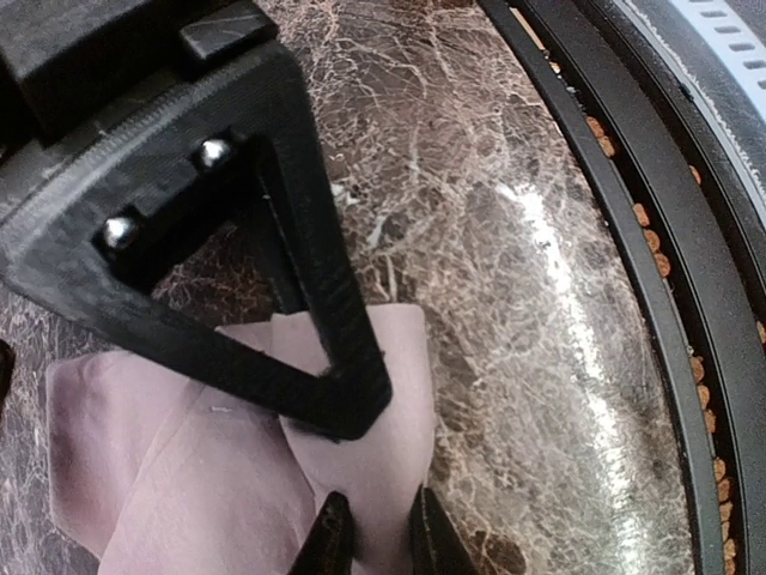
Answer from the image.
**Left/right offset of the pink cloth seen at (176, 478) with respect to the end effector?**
6.7 cm left.

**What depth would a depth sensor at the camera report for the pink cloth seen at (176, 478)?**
11.5 cm.

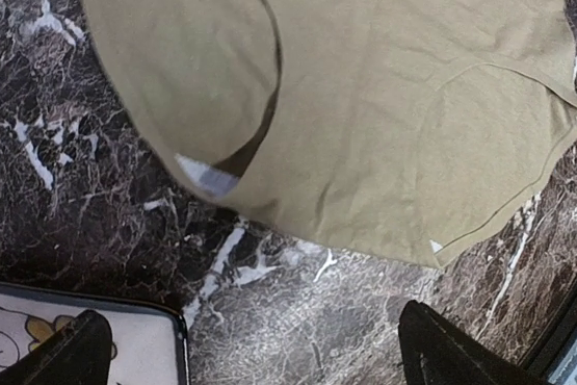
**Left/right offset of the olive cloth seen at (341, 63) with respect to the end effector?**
4.3 cm right.

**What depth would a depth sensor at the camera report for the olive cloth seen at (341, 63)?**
16.9 cm.

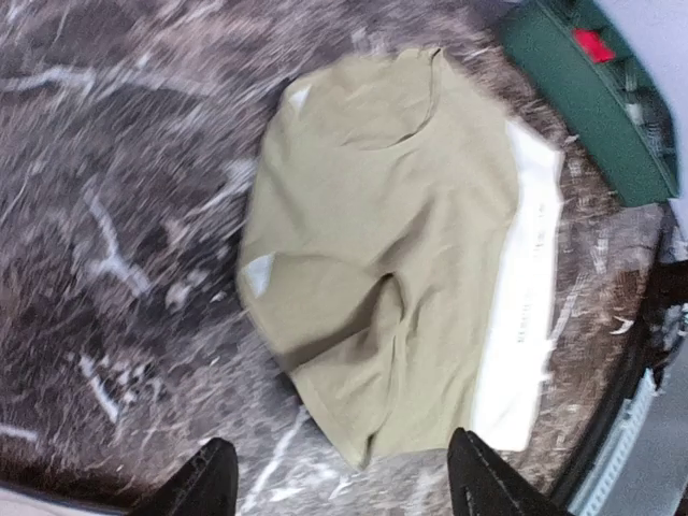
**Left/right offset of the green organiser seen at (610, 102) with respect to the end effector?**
28.6 cm right.

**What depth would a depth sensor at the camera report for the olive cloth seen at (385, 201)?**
24.4 cm.

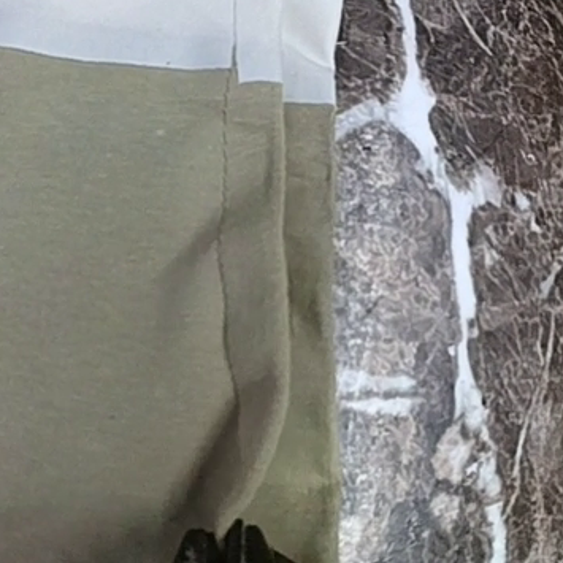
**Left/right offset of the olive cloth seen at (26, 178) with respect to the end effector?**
4.1 cm left.

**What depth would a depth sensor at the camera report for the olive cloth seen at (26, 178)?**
10.7 cm.

